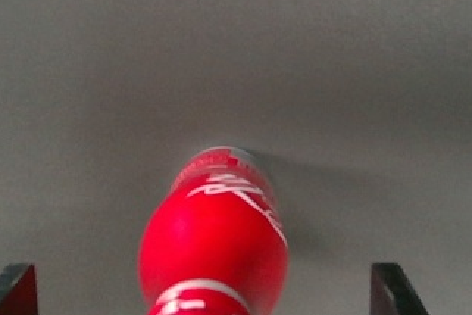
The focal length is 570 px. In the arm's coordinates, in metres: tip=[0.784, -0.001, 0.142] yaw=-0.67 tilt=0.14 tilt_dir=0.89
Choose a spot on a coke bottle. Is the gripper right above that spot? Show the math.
Coke bottle: at (215, 250)
Going straight down, the gripper lands at: (197, 273)
Error right in the image ≈ 0.005 m
Error up in the image ≈ 0.007 m
Image right, in the arm's axes = (cos(yaw), sin(yaw)) = (cos(-0.67), sin(-0.67)) = (0.784, -0.621)
Image up, in the arm's axes = (-sin(yaw), cos(yaw)) = (0.621, 0.784)
Move = error right · image right + error up · image up = 0.005 · (0.784, -0.621) + 0.007 · (0.621, 0.784) = (0.008, 0.002) m
Goal = tip + move = (0.784, -0.001) + (0.008, 0.002) = (0.792, 0.001) m
Distance to move = √(0.008² + 0.002²) = 0.008 m
Lined up (within 0.02 m)? 0.008 < 0.02, so yes
